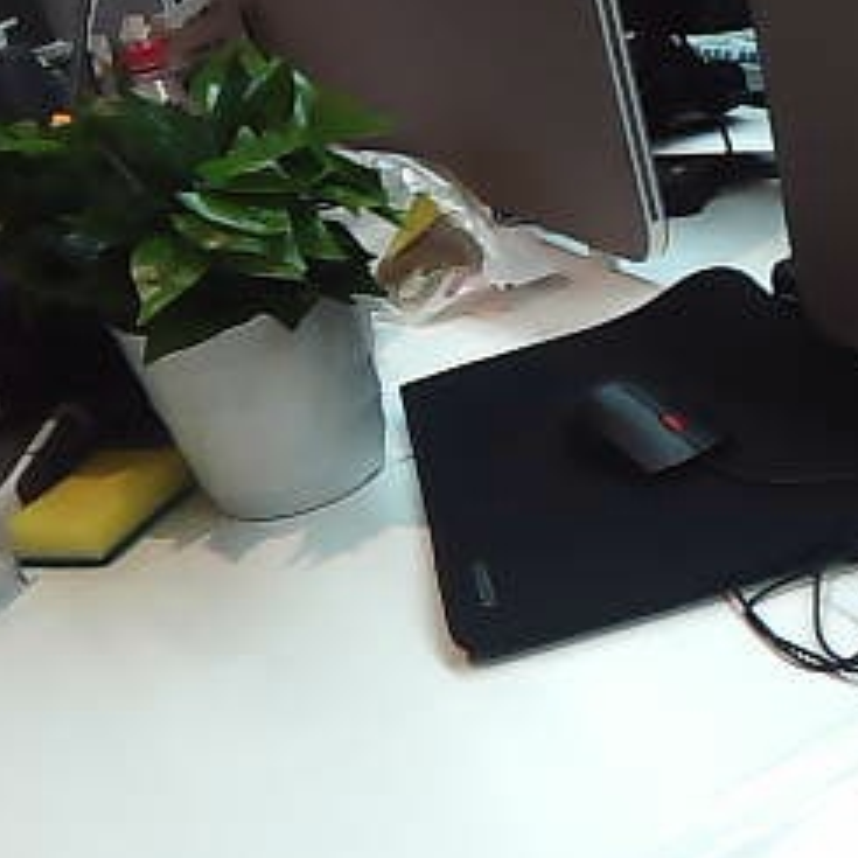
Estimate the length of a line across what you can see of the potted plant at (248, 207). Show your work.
Real size ≈ 19.1 cm
Edge pixels: (126, 355), (340, 96)
Apparent size = √((340 - 126)² + (355 - 96)²) = 336 px
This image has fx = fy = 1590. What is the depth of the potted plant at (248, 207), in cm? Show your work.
Depth = focal length × real size / apparent size = 1590 × 19.1 / 336 = 90.4 cm
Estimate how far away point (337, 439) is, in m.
0.96
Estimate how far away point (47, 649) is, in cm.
89.3
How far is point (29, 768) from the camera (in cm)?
78.3
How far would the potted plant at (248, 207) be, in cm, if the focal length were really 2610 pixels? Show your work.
Depth = focal length × real size / apparent size = 2610 × 19.1 / 336 = 148.4 cm
